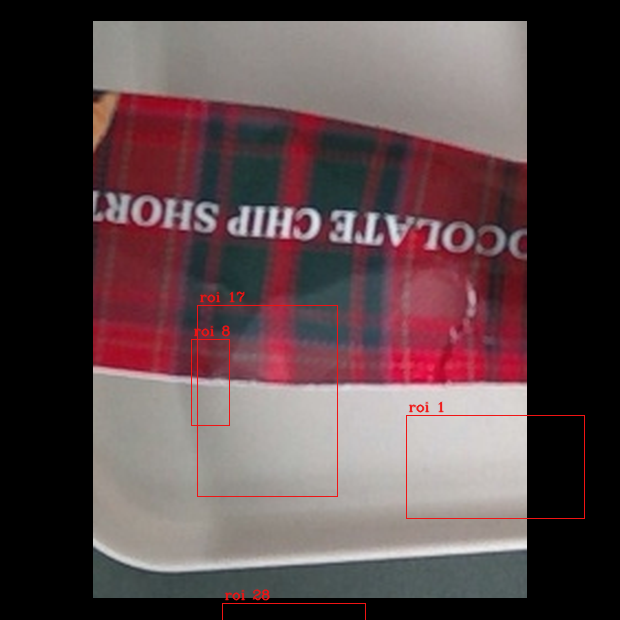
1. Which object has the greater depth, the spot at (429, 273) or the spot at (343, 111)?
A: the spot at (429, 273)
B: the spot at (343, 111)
B
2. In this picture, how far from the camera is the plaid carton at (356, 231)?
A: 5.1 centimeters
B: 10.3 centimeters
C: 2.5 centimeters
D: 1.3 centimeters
B
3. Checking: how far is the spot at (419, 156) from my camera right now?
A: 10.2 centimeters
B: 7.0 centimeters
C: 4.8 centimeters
A
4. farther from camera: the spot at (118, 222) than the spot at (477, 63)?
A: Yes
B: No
B
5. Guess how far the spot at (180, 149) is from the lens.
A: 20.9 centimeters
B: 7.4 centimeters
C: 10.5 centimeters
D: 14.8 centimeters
C
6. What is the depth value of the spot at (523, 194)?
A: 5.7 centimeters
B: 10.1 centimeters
B
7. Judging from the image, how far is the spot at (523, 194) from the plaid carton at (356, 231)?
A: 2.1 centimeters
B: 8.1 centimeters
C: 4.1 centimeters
A
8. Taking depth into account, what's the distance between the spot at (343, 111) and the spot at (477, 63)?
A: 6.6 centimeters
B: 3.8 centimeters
B
